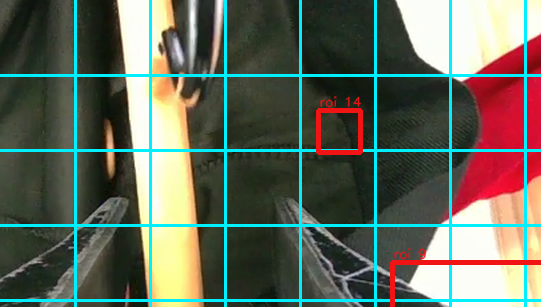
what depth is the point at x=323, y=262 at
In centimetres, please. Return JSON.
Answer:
{"value_cm": 10.0}
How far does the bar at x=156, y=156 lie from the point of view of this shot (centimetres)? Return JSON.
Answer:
{"value_cm": 12.1}
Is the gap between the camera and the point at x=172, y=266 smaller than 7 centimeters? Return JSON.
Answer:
{"value": false}
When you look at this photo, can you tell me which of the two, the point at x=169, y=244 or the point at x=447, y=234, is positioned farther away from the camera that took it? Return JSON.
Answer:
{"value": "point at x=447, y=234"}
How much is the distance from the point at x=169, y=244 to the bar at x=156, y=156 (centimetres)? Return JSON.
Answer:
{"value_cm": 1.9}
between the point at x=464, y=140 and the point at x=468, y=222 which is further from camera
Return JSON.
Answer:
{"value": "point at x=468, y=222"}
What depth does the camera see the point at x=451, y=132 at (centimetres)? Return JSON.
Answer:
{"value_cm": 17.8}
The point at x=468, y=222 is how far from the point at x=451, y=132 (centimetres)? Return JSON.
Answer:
{"value_cm": 47.2}
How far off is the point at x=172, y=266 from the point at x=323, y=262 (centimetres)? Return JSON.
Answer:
{"value_cm": 3.6}
